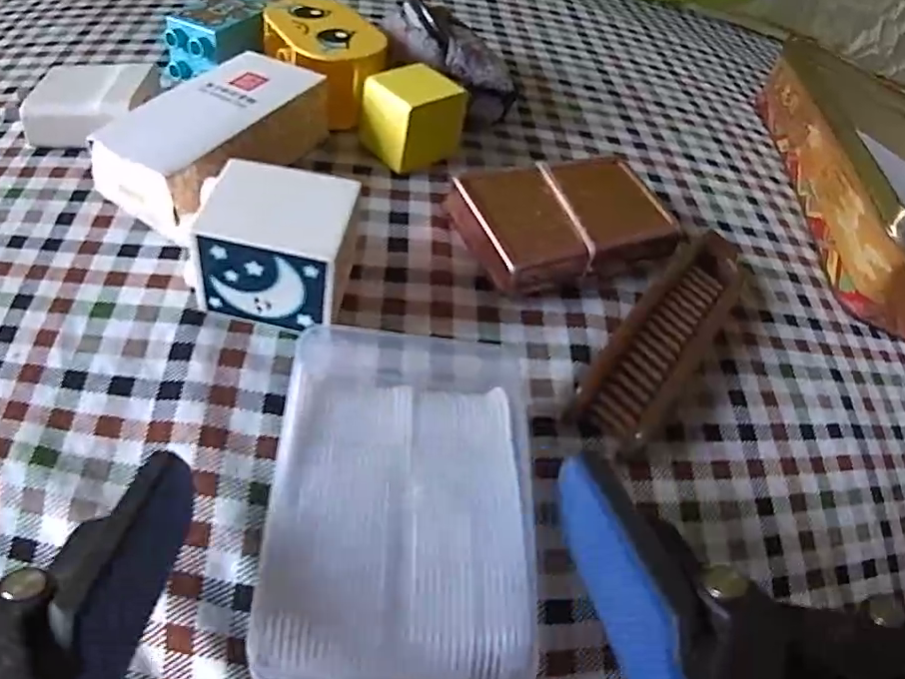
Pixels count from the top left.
### The arm sets a ruler down so it separates the brown comb at (x=661, y=353) from the blue brick at (x=204, y=31). Which side of the ruler is the blue brick at (x=204, y=31) on in the image, right or left?
left

### Pushing the brown comb at (x=661, y=353) from its left side in the image, would it travel toward the edge or the middle of the photo?
the edge

### Calling sorted(objects, key=lambda o: o.y) on pixel coordinates with y pointing down, which is first, the white moon block at (x=276, y=242) or the yellow cube at (x=415, y=112)?
the yellow cube

### Assuming they are the same real size, which would fill more of this camera's frame, the white moon block at (x=276, y=242) or the blue brick at (x=204, y=31)?
the white moon block

